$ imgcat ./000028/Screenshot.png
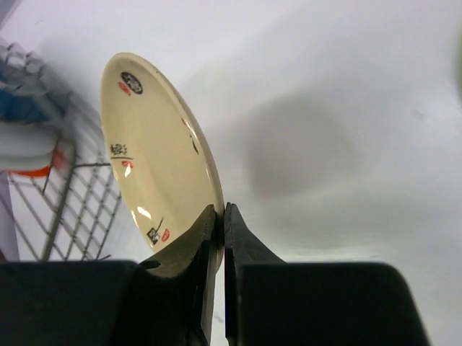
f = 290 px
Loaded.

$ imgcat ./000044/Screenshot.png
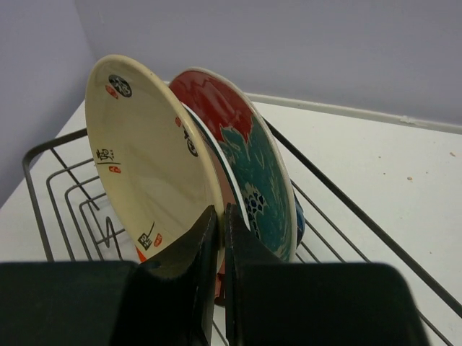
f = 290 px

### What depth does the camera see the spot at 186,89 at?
Judging by eye, the spot at 186,89 is 9.6 inches from the camera.

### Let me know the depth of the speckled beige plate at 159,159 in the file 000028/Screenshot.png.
The speckled beige plate at 159,159 in the file 000028/Screenshot.png is at a depth of 8.2 inches.

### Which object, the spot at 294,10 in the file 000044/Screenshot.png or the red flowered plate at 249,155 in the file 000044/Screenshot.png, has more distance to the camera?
In terms of distance to the camera, between the spot at 294,10 in the file 000044/Screenshot.png and the red flowered plate at 249,155 in the file 000044/Screenshot.png the larger belongs to the spot at 294,10 in the file 000044/Screenshot.png.

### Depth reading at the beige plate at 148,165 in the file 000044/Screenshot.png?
The range from the camera to the beige plate at 148,165 in the file 000044/Screenshot.png is 8.3 inches.

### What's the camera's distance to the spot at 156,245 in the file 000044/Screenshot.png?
Relative to the camera, the spot at 156,245 in the file 000044/Screenshot.png sits at a depth of 8.8 inches.

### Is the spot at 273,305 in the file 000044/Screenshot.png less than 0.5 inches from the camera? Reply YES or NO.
NO

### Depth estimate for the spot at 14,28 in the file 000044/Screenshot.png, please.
The distance from the camera to the spot at 14,28 in the file 000044/Screenshot.png comes out to 14.8 inches.

